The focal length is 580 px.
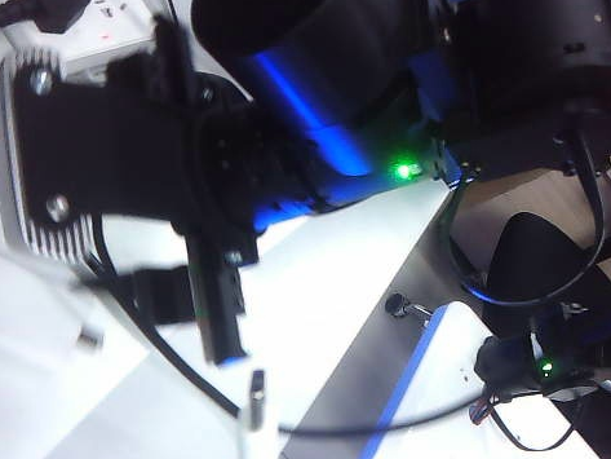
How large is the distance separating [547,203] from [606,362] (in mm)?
1158

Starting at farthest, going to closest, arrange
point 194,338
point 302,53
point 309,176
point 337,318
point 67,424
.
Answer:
point 337,318, point 194,338, point 67,424, point 309,176, point 302,53

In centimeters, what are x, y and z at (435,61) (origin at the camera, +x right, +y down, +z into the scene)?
(4.0, -5.1, 18.1)

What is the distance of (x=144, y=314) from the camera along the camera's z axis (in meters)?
0.265

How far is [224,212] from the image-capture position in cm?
25.6

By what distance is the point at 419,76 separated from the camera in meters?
0.185

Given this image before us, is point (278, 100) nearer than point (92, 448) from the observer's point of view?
Yes

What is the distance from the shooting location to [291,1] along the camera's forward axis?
18.0 centimetres

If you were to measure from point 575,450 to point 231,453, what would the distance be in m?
0.484

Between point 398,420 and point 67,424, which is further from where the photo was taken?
point 398,420

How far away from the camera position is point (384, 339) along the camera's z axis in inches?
60.82

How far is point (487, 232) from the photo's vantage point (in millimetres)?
1753

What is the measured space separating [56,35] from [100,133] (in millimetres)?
190

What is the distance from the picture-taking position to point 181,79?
27.0 cm

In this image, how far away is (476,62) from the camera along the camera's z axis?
201mm

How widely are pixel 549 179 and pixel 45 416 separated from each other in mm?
1485

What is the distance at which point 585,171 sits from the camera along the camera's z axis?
20.1 cm

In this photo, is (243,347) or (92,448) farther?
(92,448)

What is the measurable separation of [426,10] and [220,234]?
128 millimetres

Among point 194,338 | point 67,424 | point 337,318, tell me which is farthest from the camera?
point 337,318

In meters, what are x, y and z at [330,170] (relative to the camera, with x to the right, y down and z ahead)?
(0.010, -0.023, 0.232)

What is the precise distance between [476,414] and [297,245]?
0.866 feet

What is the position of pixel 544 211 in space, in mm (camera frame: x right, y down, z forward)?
(655, -49, 1601)
